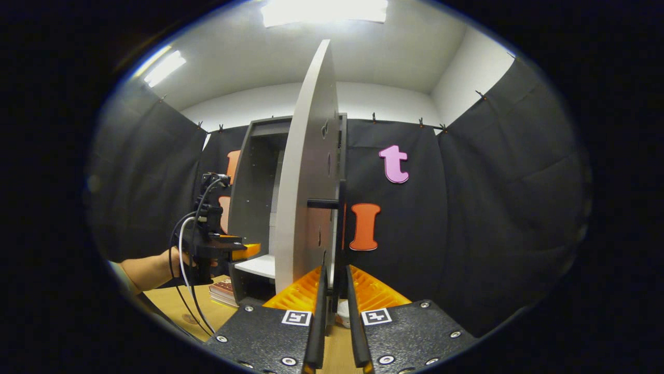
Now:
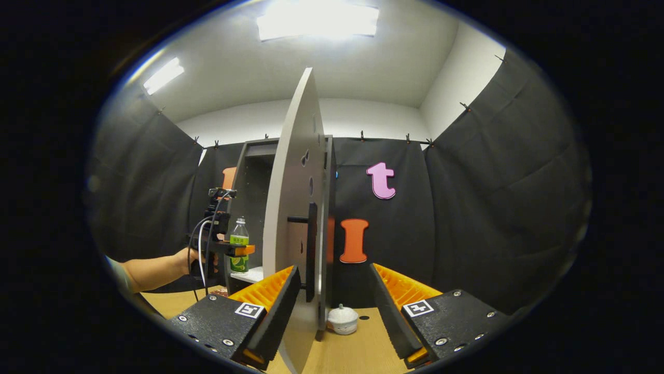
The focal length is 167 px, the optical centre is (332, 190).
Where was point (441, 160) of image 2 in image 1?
[455, 146]
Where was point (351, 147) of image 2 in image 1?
[362, 128]
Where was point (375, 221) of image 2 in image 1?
[387, 206]
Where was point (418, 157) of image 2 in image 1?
[432, 142]
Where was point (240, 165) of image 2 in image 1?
[245, 146]
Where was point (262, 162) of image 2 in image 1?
[268, 143]
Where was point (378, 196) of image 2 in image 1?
[391, 179]
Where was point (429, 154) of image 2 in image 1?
[443, 139]
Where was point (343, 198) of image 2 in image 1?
[354, 181]
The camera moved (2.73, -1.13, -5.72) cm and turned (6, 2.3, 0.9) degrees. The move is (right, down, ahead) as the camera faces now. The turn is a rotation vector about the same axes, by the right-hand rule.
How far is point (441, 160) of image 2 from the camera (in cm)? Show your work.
In image 1: (455, 146)
Lens distortion: too large to triangulate
Depth by eye ≈ 103.1 cm
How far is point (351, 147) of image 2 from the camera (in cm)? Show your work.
In image 1: (362, 128)
Lens distortion: too large to triangulate
Depth by eye ≈ 132.3 cm
